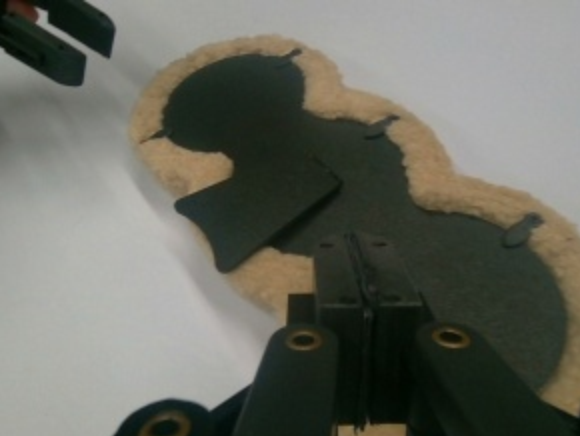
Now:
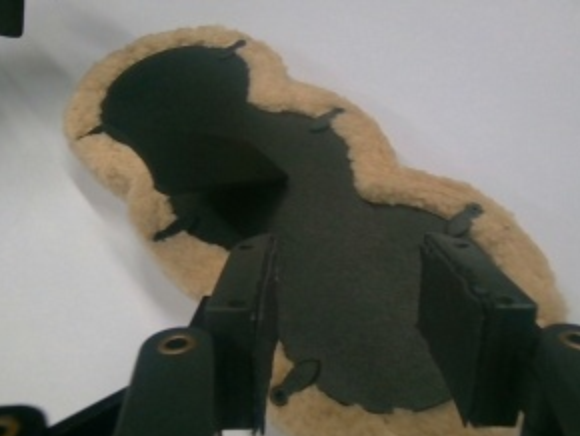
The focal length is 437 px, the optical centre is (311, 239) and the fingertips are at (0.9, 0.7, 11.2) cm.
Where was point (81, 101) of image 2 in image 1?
[144, 106]
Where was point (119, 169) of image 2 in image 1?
[179, 171]
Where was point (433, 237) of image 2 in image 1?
[489, 246]
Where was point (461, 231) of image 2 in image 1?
[519, 240]
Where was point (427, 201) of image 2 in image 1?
[483, 209]
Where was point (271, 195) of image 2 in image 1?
[326, 200]
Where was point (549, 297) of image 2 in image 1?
out of view
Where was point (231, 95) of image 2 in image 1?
[287, 101]
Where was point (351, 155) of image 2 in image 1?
[406, 161]
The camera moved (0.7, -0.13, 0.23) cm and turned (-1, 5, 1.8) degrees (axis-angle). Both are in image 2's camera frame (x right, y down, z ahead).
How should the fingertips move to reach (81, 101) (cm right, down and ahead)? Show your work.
In image 1: (144, 106)
Lens distortion: small, but the parallax is too slight for a reliable depth
Depth by eye ≈ 24.7 cm
Right of the camera ≈ -13.2 cm
Down from the camera ≈ -7.9 cm
Offset = (right, down, depth) − fingertips = (-13.2, -7.9, 24.7) − (0.9, 0.7, 11.2) = (-14.1, -8.6, 13.5) cm
Would the fingertips close on that exact spot? no
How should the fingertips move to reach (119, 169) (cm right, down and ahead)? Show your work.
In image 1: (179, 171)
Lens distortion: small, but the parallax is too slight for a reliable depth
Depth by eye ≈ 21.5 cm
Right of the camera = (x − centre x) × depth / focal length = (119 − 311) × 21.5 / 437 = -9.4 cm
Down from the camera = (y − centre y) × depth / focal length = (169 − 239) × 21.5 / 437 = -3.4 cm
Offset = (right, down, depth) − fingertips = (-9.4, -3.4, 21.5) − (0.9, 0.7, 11.2) = (-10.3, -4.1, 10.3) cm
Would the fingertips close on that exact spot? no
